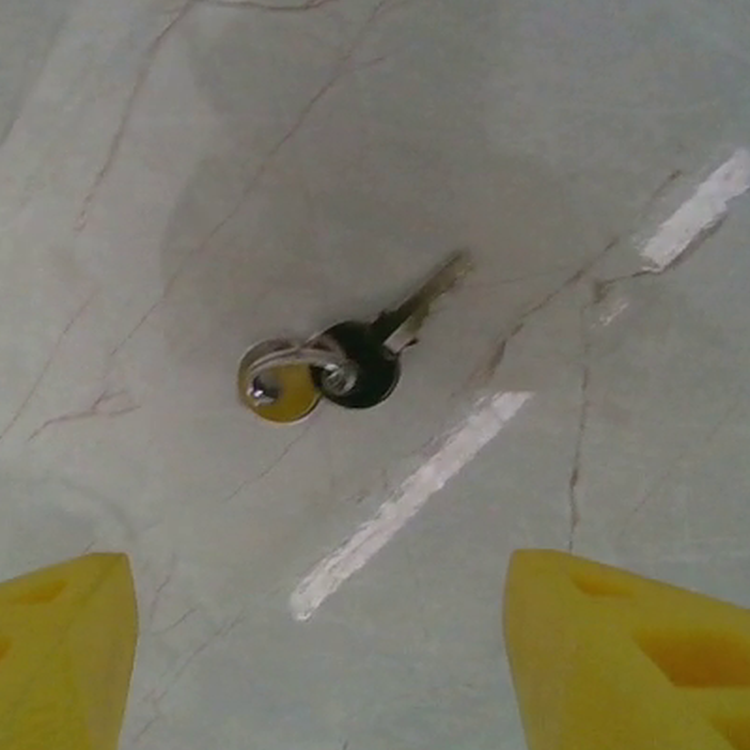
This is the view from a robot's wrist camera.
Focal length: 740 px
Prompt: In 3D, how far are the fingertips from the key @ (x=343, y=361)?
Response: 3.5 centimeters, roughly.

